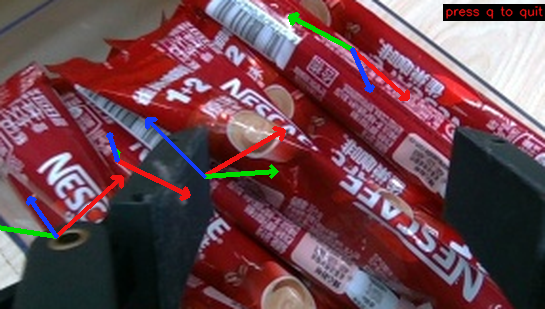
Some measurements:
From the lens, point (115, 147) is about 12 cm away.
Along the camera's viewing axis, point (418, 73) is 13 cm out.
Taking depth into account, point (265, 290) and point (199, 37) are 8 cm apart.
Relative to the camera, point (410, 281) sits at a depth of 10 cm.
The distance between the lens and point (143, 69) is 12 cm.
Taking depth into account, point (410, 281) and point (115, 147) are 9 cm apart.
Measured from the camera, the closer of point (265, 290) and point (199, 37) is point (265, 290).
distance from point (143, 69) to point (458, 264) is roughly 10 cm
